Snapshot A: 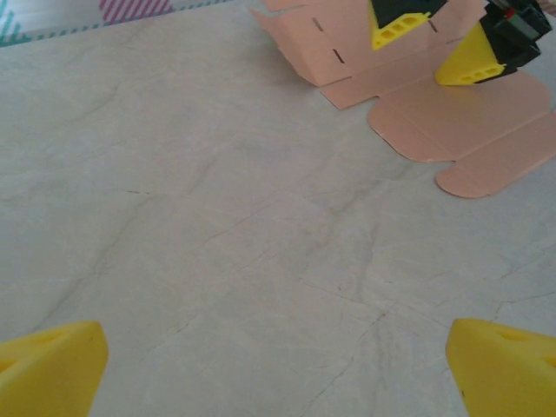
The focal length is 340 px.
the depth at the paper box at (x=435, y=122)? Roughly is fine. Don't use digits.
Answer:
Three hundred twenty-seven millimetres.
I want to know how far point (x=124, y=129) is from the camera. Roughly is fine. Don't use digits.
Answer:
Three hundred two millimetres.
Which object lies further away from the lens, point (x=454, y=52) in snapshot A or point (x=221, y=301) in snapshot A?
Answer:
Point (x=454, y=52) in snapshot A.
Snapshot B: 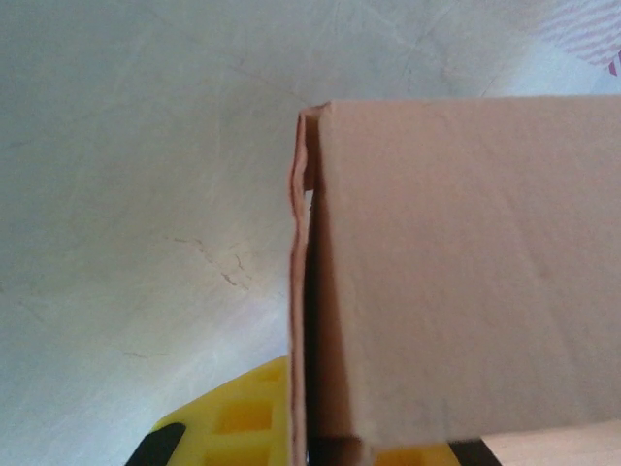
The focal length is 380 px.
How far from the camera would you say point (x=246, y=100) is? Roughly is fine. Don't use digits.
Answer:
Sixty millimetres.
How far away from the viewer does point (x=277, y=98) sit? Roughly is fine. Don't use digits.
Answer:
Sixty-five millimetres.
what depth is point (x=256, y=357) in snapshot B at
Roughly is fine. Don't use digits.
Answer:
One hundred fifty-five millimetres.
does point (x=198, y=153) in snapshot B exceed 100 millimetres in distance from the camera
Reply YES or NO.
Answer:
NO.
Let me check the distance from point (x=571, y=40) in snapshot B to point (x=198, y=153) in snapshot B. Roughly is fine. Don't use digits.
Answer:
Two hundred millimetres.
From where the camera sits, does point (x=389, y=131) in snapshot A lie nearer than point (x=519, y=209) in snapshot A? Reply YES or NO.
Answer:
NO.
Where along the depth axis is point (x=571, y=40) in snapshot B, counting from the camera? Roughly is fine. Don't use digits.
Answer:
One hundred seventy-seven millimetres.
